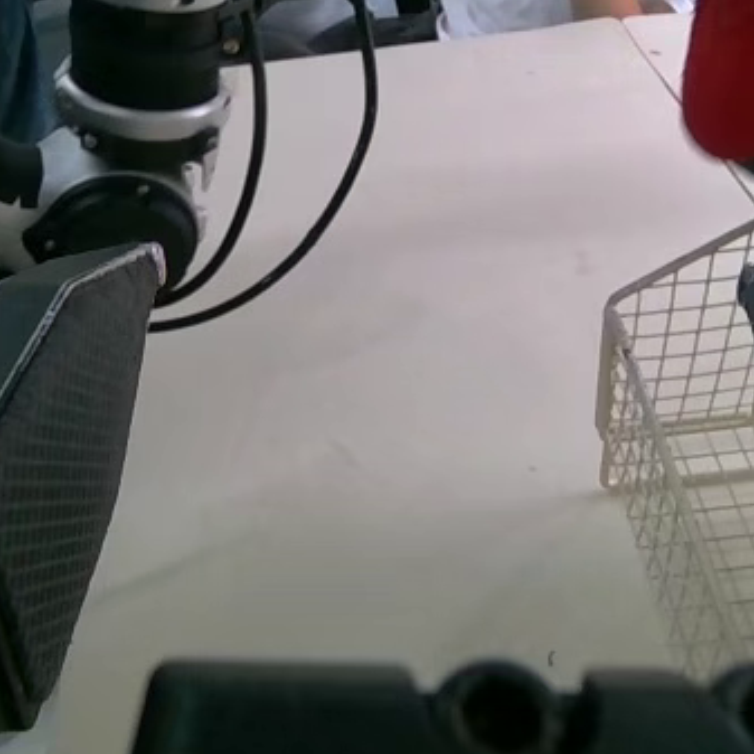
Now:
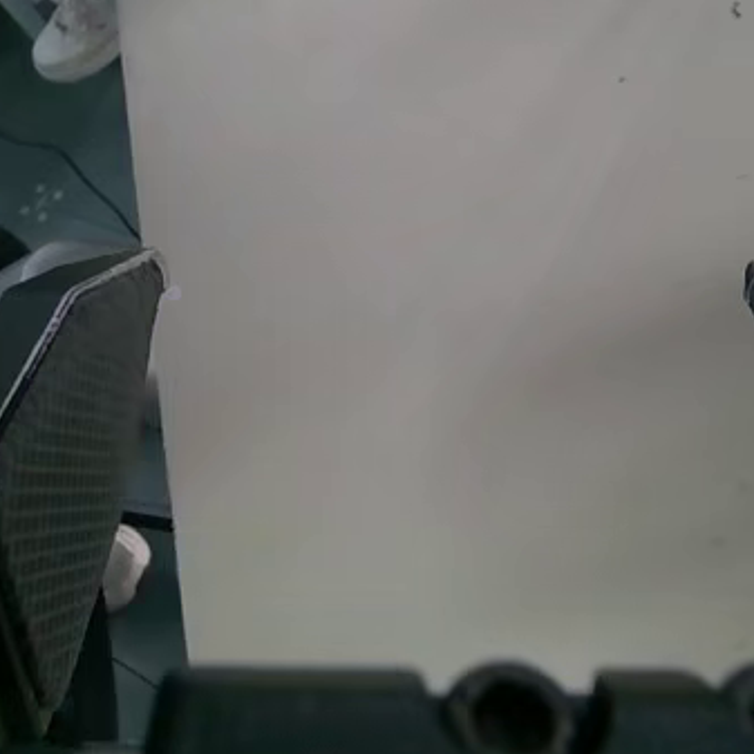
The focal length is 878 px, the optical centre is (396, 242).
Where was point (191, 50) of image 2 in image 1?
[154, 536]
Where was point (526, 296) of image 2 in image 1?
out of view
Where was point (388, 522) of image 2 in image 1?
out of view
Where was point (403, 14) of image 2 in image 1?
[320, 566]
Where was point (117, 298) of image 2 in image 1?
on the gripper
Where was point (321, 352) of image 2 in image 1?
out of view
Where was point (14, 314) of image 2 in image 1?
on the gripper
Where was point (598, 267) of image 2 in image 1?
out of view
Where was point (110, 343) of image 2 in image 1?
on the gripper
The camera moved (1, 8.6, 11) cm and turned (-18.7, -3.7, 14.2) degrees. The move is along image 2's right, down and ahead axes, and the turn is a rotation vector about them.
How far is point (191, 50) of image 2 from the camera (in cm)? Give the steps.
Match in image 1: (154, 536)
Lens distortion: small
Corrected for the turn = (154, 536) rotated by (18.7, 3.7, -14.2) degrees = (266, 279)
Disparity in y = 279 - 50 = 229 px
Pixels from centre = 279 - 242 = 37 px
Depth = (focal length · move down - pixels from centre · move ahead) / disparity = (878 · 8.6 - 37 · 11) / 229 = (7550.8 - 407) / 229 = 7143.8 / 229 = 31.2 cm
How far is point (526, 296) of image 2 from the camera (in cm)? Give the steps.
Match in image 1: out of view, so can't triangulate
Depth ≈ 21.7 cm
